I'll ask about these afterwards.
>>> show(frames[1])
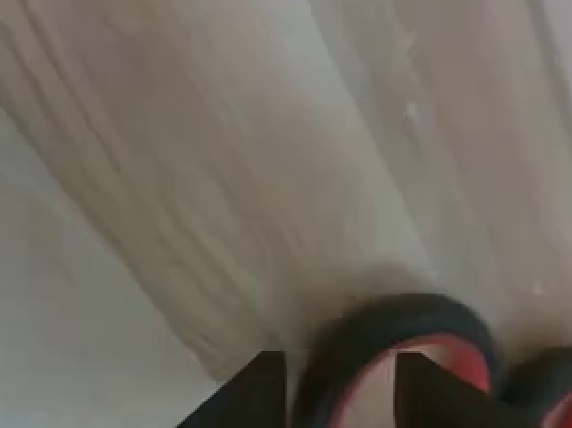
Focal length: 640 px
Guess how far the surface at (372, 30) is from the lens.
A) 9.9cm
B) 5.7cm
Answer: A
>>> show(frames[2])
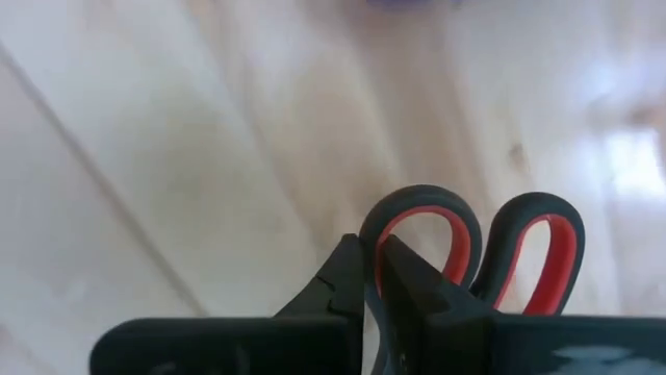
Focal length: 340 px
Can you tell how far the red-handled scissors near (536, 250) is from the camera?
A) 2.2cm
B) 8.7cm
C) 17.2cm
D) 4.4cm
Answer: C
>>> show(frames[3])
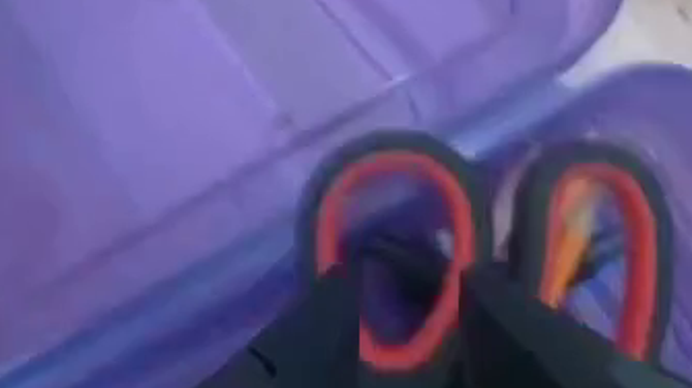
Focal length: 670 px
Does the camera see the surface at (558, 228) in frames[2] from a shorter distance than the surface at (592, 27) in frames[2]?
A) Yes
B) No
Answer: A
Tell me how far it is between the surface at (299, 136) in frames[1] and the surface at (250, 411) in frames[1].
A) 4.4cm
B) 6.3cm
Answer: A
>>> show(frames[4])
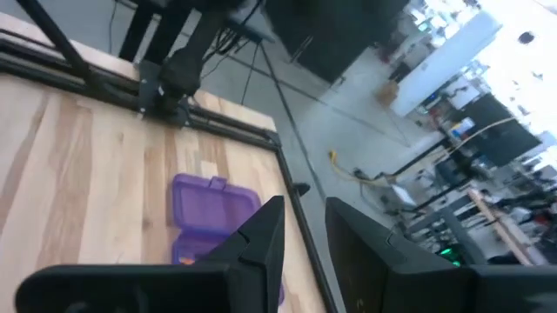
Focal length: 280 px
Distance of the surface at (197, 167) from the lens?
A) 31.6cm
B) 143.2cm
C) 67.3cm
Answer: C
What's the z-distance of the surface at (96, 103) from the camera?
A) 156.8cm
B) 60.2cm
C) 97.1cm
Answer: B
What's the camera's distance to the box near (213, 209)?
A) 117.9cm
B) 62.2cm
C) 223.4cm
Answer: B
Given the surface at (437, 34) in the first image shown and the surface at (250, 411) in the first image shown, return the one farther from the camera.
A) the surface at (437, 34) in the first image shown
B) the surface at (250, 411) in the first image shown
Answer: A
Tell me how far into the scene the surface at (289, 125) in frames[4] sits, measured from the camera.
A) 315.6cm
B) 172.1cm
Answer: A
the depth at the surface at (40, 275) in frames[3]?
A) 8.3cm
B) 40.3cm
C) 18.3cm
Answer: C
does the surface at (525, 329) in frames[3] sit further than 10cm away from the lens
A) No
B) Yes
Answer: A
